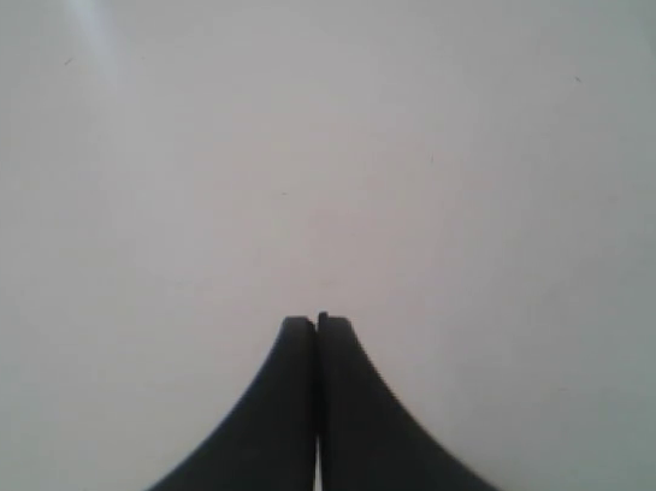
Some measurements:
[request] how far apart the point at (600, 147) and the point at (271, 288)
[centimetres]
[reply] 19.6 cm
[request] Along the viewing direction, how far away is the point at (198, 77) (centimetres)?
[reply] 40.2 cm
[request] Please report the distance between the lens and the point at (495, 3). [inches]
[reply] 17.5 in
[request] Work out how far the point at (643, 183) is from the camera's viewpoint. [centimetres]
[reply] 30.7 cm
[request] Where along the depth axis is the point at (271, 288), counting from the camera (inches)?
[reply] 10.8 in
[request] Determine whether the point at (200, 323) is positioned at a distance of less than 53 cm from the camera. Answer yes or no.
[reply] yes
